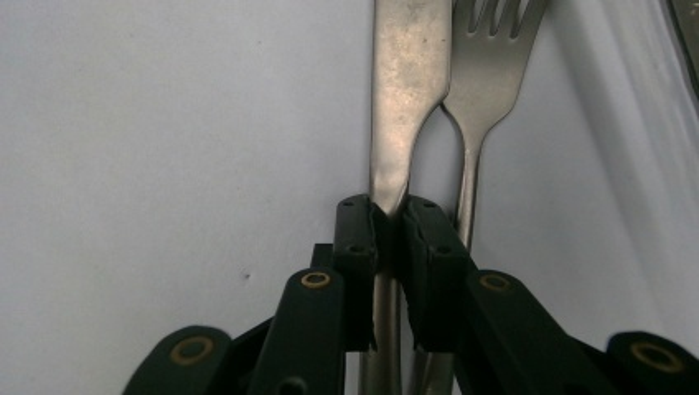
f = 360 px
How far is point column 653, row 292 away from point column 208, row 244, in inches? Just the number.

5.4

Along the viewing direction, how far away is point column 140, row 104, in inches? Just the number.

3.8

What distance is there between point column 66, row 112 and point column 84, row 292, in inches? Just the number.

2.0

Camera-to-point column 66, row 112 range, in inches? Just the number.

3.8

From the camera, how far is point column 571, row 137, in inches? Just the number.

3.9

